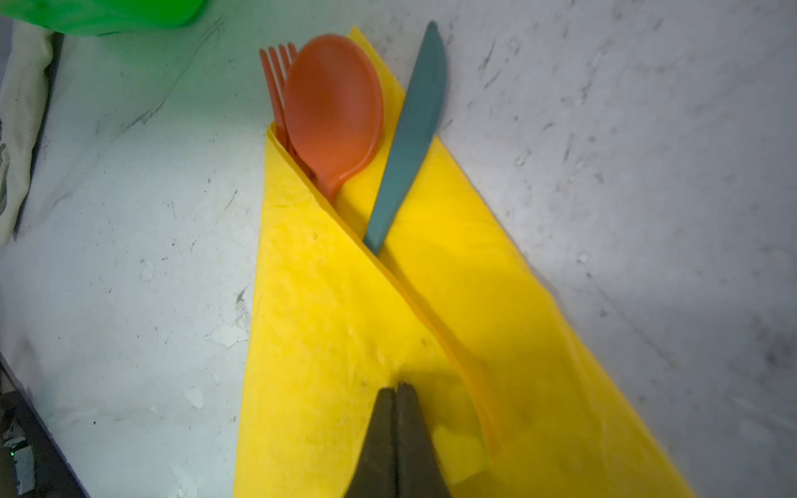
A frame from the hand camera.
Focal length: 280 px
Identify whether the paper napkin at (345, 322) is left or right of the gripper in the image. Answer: left
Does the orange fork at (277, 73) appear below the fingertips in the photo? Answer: No
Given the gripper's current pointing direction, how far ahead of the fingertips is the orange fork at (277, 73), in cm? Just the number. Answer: 6.8
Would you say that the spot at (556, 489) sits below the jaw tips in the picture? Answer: Yes
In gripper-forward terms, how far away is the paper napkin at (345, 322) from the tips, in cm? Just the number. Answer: 1.8
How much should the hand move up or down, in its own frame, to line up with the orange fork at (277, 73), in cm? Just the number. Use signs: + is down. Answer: -9.3
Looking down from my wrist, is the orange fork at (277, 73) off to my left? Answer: Yes
